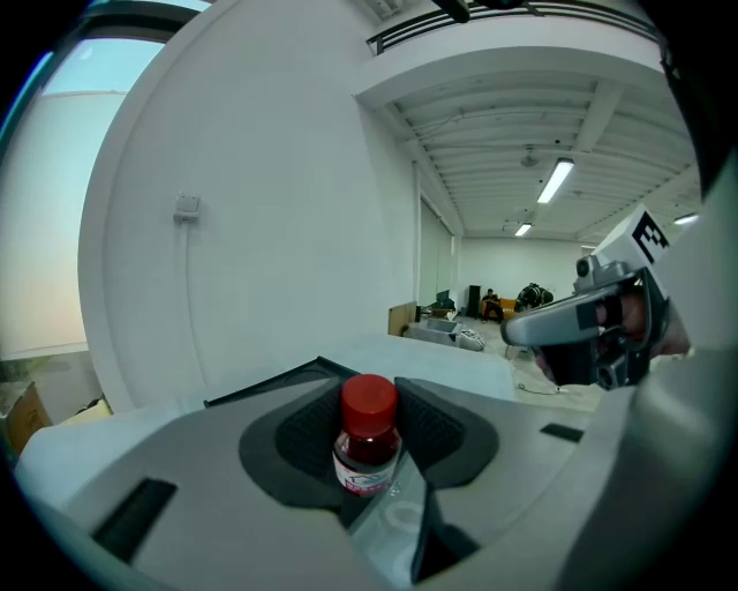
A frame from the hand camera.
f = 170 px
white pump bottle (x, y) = not visible
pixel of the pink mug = no pink mug visible
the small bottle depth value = 8.9 centimetres
